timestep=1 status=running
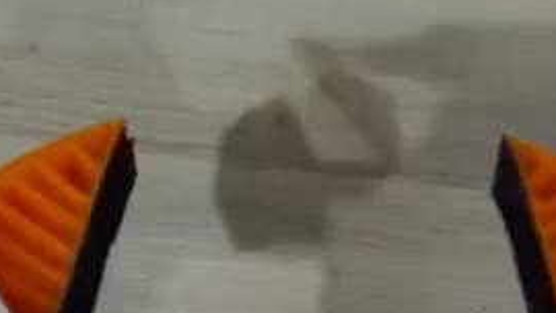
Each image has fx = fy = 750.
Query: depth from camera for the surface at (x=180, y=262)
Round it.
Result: about 14 inches
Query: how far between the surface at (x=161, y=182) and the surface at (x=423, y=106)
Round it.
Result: about 5 inches
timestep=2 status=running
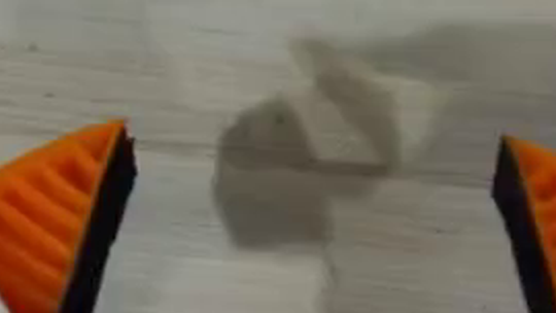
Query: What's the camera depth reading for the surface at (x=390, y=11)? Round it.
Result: about 14 inches
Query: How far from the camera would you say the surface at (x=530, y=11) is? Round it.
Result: about 13 inches
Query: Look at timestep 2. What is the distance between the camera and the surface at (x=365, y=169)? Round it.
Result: about 14 inches
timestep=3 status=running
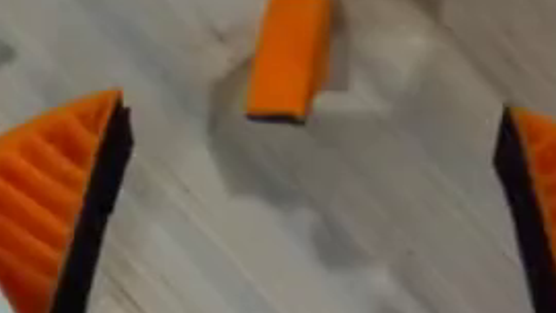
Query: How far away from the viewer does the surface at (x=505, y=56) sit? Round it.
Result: about 12 inches
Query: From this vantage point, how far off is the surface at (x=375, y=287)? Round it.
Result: about 14 inches
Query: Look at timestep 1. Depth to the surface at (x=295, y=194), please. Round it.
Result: about 14 inches
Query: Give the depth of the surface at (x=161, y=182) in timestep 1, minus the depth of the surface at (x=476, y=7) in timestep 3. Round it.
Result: 2 inches
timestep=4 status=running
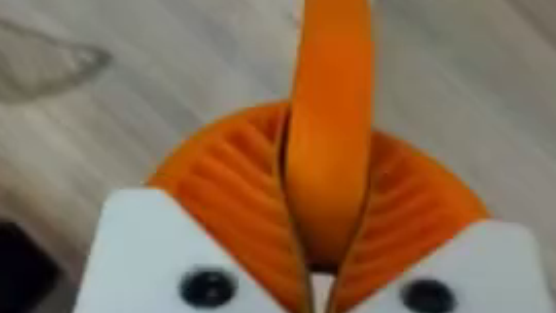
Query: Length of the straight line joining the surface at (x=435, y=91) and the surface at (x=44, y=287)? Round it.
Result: about 10 inches
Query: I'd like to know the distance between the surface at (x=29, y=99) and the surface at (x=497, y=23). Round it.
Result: about 10 inches
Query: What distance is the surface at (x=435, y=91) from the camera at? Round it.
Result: about 14 inches
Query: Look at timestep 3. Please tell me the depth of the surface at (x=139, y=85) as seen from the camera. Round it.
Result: about 14 inches
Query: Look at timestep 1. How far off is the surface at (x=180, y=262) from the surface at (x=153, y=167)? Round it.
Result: about 2 inches
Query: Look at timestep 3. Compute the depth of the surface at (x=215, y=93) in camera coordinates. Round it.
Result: about 13 inches
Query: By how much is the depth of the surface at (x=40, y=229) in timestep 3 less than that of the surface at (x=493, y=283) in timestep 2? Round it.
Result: 8 inches
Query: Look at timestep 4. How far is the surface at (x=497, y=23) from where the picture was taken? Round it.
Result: about 14 inches
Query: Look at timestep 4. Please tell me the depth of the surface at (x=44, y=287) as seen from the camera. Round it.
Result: about 17 inches
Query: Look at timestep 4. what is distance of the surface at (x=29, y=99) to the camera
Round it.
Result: about 16 inches
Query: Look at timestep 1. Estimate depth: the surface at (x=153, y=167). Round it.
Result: about 14 inches
